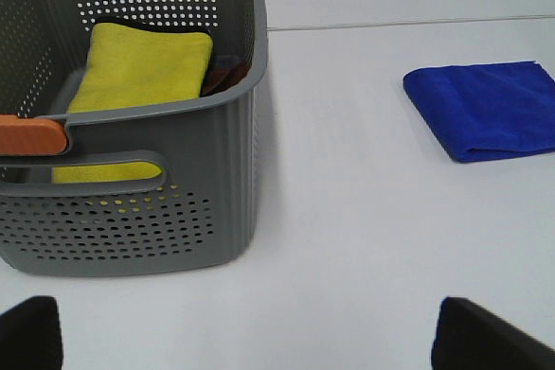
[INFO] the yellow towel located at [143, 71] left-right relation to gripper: left
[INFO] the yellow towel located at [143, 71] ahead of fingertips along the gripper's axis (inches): 16.0
